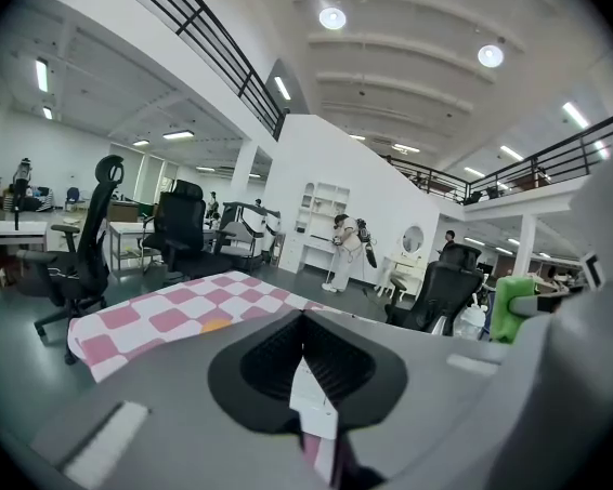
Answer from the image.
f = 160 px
Pixel 275,113 is it farther from camera than pixel 335,294? Answer yes or no.
Answer: Yes
Quick one: depth of pixel 315,175? I need it in feet. Roughly is fine. Just the number.
Answer: 11
I'd like to know the distance between pixel 311,222 and pixel 289,204. I need it in feet. Roughly is fine. Just the number.
Answer: 2
How far off is pixel 191,230 from whoever took this picture? I need it in feet. Roughly is fine. Just the number.
Answer: 5
In this image, is pixel 289,204 over 22 feet away from the camera? Answer yes or no.
Answer: No
What depth would a depth sensor at the camera report for pixel 311,222? I need it in feet. Roughly is fine. Just the number.
Answer: 11
